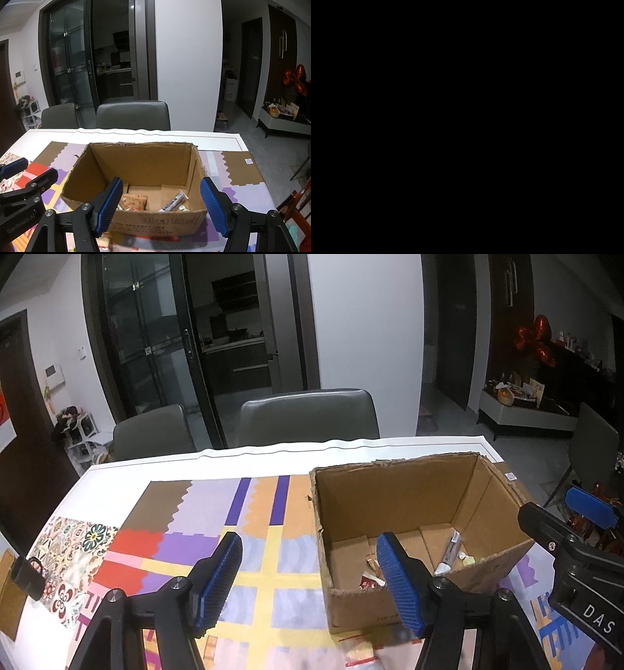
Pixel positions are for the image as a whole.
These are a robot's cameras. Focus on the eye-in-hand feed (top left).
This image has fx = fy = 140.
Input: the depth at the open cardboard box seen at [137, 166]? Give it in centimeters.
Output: 31.0
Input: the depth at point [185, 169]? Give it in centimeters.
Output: 30.6
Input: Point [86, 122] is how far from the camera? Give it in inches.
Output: 70.9
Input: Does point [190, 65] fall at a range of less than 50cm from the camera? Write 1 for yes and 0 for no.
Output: 0
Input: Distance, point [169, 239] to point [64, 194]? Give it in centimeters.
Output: 23.0
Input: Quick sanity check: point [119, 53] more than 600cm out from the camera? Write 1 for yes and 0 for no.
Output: 0
